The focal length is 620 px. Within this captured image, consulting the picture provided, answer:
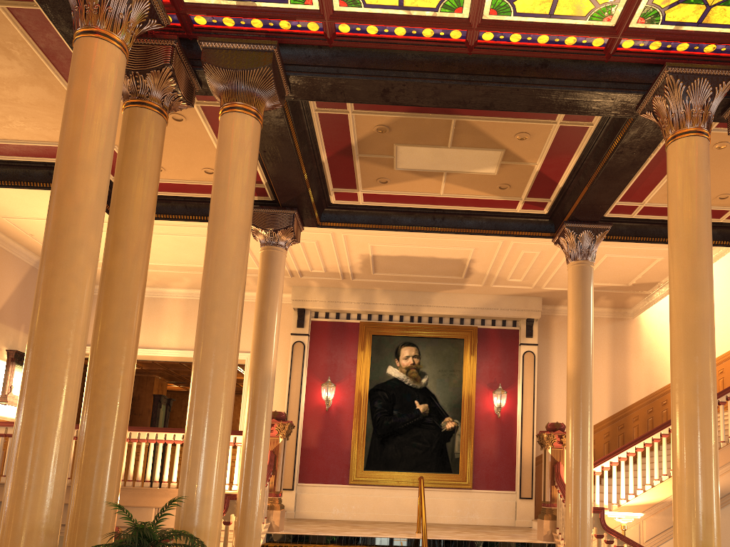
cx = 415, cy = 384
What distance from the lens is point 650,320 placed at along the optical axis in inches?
543

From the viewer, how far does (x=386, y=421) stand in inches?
511

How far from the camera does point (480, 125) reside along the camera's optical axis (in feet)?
22.4

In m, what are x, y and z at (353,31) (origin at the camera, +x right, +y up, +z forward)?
(-0.58, 3.10, 5.45)

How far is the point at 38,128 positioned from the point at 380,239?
16.4 feet

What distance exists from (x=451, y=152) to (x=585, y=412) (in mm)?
3723

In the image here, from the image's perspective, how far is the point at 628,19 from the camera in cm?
512

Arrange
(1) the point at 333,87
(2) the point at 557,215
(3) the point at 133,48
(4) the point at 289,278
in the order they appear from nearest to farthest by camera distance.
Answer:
(3) the point at 133,48, (1) the point at 333,87, (2) the point at 557,215, (4) the point at 289,278

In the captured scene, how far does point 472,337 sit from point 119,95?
31.0 ft

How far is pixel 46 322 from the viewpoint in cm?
406

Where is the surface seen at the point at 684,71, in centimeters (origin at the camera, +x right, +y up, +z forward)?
(227, 266, 528)

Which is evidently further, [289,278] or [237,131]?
[289,278]

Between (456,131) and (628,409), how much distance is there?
843 centimetres

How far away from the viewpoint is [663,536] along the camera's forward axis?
30.5 feet

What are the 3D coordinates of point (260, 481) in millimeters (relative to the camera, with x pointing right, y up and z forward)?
(-1945, -1247, 7937)

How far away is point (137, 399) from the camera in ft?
50.6

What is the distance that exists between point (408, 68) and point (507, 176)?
263cm

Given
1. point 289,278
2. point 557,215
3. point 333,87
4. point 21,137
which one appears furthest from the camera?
point 289,278

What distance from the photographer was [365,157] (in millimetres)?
7580

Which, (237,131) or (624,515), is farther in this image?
(624,515)

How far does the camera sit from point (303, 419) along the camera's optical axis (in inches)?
510

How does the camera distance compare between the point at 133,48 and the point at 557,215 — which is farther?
the point at 557,215

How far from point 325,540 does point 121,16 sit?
664 cm
